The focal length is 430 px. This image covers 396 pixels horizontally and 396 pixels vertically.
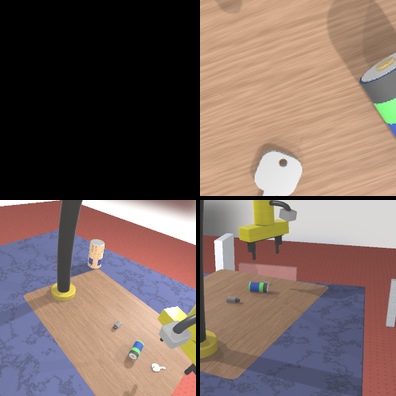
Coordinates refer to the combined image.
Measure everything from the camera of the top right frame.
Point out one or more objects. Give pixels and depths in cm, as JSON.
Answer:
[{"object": "key", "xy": [275, 180], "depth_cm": 20.1}]

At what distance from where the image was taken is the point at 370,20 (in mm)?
195

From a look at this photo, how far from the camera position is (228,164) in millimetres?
201

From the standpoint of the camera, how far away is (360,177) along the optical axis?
0.681ft

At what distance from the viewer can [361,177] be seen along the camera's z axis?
208 millimetres

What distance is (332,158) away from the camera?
20.5 cm
